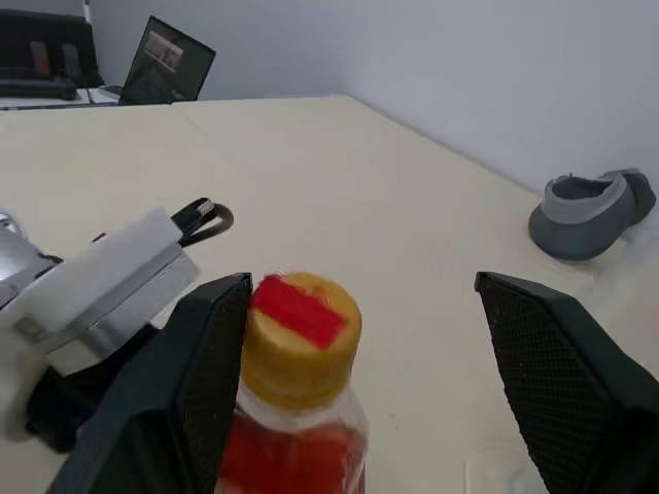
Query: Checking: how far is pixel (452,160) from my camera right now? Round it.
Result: Roughly 28 inches.
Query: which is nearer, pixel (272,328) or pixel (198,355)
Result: Pixel (198,355).
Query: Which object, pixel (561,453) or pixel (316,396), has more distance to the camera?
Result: Pixel (316,396).
